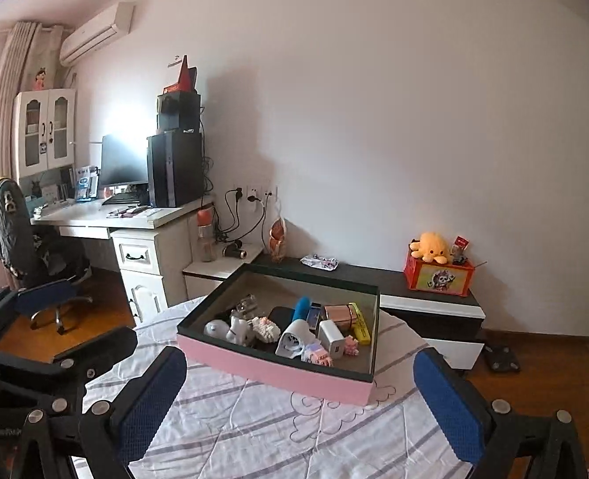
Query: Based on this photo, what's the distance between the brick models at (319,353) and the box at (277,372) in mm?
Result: 60
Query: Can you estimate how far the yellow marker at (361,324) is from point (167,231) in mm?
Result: 984
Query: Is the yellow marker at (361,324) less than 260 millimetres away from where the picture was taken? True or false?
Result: False
